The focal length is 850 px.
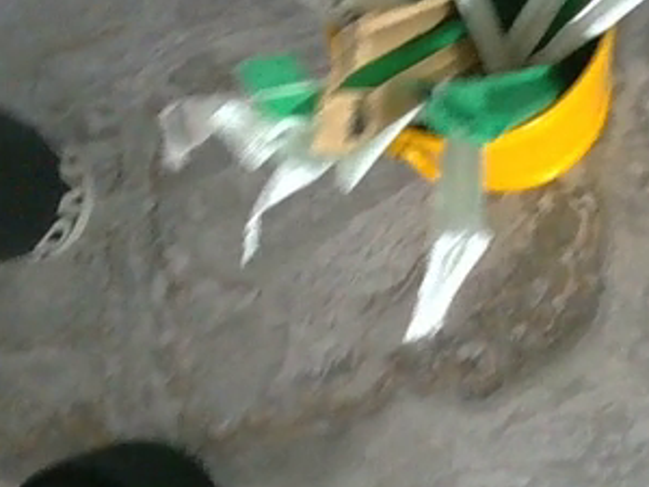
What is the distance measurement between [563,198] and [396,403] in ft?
0.379

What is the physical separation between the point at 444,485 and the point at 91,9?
0.940 ft

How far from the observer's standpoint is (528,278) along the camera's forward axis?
35.9 centimetres

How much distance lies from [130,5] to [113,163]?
79 mm

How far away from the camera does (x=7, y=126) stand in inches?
14.23

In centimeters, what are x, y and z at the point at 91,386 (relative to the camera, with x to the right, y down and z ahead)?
(-11.1, 6.9, 41.6)

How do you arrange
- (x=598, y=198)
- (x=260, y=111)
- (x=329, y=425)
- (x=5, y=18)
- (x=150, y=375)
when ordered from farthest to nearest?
1. (x=5, y=18)
2. (x=150, y=375)
3. (x=329, y=425)
4. (x=598, y=198)
5. (x=260, y=111)

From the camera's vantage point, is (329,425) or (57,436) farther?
(57,436)

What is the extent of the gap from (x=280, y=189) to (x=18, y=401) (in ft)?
0.916

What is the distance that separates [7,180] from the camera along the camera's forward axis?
1.149 ft

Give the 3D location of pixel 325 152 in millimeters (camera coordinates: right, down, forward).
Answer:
(1, -20, 193)

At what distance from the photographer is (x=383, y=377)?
374mm

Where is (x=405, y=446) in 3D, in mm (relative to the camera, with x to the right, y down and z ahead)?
(36, 90, 368)

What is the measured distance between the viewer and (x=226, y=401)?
0.395m

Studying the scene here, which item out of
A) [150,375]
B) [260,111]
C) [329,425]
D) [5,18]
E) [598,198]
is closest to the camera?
[260,111]

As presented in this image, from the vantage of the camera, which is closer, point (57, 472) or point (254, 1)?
point (57, 472)

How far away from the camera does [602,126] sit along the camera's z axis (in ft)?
1.163

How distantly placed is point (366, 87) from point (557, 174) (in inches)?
7.36

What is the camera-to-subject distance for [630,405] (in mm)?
342

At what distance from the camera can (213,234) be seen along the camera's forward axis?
1.326 feet

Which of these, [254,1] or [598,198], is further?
[254,1]

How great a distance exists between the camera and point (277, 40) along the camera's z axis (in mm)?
403

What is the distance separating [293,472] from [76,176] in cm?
17.1
